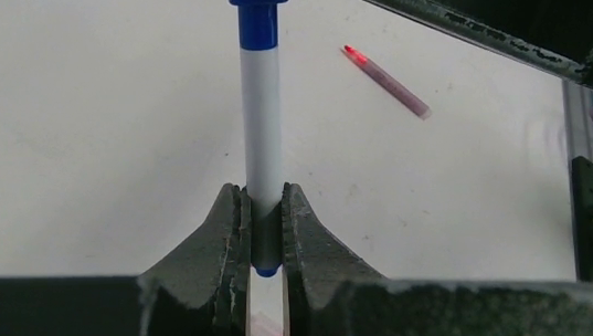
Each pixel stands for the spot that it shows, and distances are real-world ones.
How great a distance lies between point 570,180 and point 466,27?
50.6 cm

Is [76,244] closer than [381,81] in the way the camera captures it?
Yes

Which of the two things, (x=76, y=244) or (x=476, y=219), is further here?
(x=476, y=219)

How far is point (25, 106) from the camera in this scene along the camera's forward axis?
0.283 metres

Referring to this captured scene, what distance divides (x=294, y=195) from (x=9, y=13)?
27.8 cm

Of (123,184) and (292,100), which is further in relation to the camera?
(292,100)

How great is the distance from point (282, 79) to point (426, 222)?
167mm

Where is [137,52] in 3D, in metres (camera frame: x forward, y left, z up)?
(0.342, 0.117, 0.085)

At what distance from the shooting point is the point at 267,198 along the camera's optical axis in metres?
0.138

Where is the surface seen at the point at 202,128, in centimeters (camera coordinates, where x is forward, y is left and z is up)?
(33.8, 6.7, 2.8)

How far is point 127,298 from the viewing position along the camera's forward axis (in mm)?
40

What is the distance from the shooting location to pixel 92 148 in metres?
0.290

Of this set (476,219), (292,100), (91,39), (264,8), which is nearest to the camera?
(264,8)

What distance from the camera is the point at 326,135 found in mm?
393

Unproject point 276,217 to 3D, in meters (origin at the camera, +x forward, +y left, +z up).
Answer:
(0.140, 0.006, -0.014)

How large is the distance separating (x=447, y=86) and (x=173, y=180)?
1.082 feet

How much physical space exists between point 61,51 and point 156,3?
0.309 ft

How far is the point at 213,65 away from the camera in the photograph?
0.371 meters

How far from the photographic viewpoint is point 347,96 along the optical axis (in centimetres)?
42.9

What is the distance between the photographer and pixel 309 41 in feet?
1.450

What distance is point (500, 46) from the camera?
0.363 feet

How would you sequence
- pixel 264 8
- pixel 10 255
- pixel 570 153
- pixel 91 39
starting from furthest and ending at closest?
pixel 570 153 → pixel 91 39 → pixel 10 255 → pixel 264 8

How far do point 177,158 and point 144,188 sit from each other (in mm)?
33
